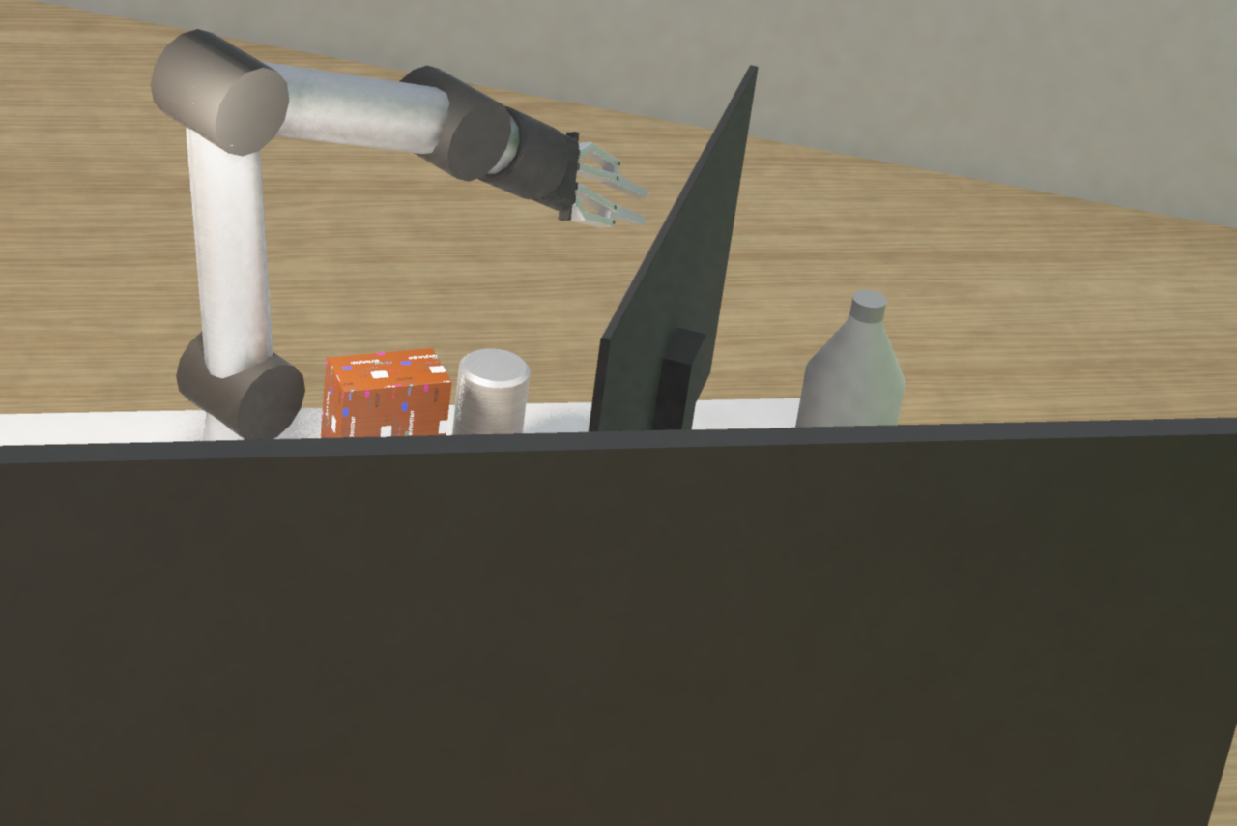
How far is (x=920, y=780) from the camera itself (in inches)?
81.84

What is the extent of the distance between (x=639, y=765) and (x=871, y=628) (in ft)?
0.599

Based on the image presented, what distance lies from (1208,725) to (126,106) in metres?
3.339

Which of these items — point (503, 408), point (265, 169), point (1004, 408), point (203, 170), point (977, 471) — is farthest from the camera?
point (265, 169)

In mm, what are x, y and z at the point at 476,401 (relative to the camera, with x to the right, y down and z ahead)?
(-130, -10, 2742)

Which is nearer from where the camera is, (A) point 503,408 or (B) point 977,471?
(B) point 977,471

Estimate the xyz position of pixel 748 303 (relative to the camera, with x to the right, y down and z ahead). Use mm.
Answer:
(209, -176, 4789)

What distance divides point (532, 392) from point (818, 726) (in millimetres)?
2478

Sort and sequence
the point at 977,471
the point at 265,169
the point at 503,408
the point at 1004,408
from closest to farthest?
the point at 977,471, the point at 503,408, the point at 1004,408, the point at 265,169

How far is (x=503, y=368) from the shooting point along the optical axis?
275.2 centimetres

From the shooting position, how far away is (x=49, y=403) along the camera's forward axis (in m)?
4.300

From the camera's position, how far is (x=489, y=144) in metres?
2.701

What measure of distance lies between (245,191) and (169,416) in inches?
15.76

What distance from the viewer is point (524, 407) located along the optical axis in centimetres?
276.8

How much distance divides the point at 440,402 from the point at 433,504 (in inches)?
31.12

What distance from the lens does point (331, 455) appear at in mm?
1823

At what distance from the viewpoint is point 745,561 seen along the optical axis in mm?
1939

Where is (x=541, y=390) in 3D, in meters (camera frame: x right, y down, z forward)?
(-0.116, -0.034, 4.490)

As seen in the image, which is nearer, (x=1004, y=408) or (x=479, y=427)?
(x=479, y=427)

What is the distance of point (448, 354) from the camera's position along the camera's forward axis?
178.99 inches

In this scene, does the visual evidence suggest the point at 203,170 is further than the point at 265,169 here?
No

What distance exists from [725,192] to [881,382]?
0.226 meters

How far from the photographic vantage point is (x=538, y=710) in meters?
1.968
